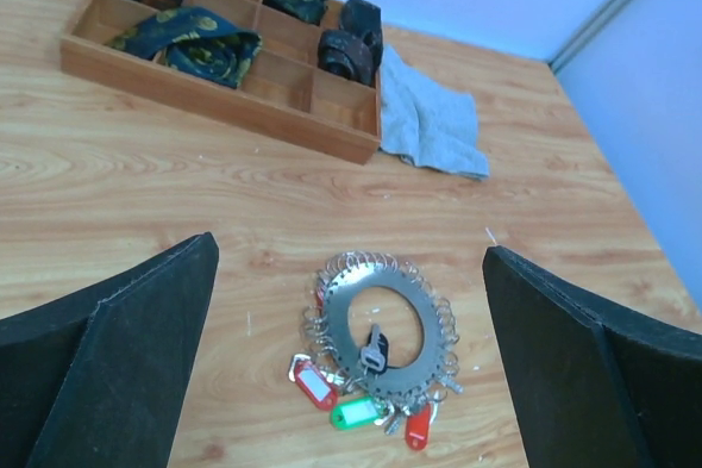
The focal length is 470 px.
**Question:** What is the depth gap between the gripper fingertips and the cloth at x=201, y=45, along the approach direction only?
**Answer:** 36.6cm

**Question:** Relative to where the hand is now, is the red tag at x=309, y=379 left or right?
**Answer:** Left

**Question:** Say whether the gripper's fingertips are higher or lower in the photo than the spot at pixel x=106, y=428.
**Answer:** Higher

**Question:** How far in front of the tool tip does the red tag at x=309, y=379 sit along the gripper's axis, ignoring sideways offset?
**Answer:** 5.6cm

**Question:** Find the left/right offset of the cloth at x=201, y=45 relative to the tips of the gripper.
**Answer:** Left by 17.0cm

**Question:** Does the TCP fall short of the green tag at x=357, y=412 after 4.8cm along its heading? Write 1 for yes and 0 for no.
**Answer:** 0

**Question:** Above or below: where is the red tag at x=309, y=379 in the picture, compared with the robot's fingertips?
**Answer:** Below

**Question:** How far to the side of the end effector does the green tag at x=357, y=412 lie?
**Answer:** Right by 0.6cm

